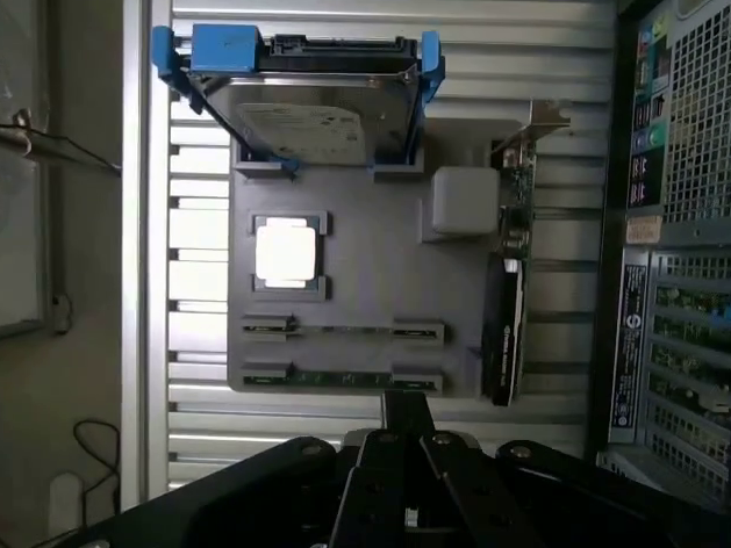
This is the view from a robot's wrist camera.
Prompt: What's the distance from my viewpoint to the ram at pixel (344, 379)? Answer in a sentence.
Response: Seen from the camera, the ram at pixel (344, 379) lies at a depth of 33.8 centimetres.

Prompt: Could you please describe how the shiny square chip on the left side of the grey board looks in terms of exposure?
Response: Overexposed, nearly pure white

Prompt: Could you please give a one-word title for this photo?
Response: Hardware

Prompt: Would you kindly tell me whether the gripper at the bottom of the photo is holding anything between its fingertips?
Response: No, nothing visible

Prompt: Give me the range from the camera to the spot at (650, 477). Answer in a sentence.
Response: The spot at (650, 477) has a depth from the camera of 28.9 centimetres.

Prompt: Give the 3D distance separating the spot at (24, 434) and the spot at (653, 431). Answer in a sentence.
Response: Measured point to point, the spot at (24, 434) and the spot at (653, 431) are 153.6 centimetres apart.

Prompt: camera to the spot at (661, 206) distance pls
Answer in a sentence.
Response: From the lens, the spot at (661, 206) is about 28.1 centimetres away.

